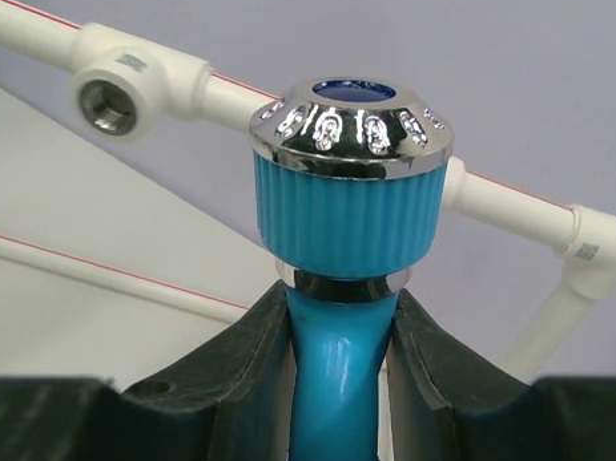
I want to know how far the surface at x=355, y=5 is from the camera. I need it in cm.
That's 56.3 cm.
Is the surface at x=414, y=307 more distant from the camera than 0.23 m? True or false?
False
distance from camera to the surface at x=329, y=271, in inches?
Somewhere near 3.7 in.
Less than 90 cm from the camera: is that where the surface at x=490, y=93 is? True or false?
True
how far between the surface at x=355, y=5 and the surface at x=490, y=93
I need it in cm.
Approximately 17.4 cm.
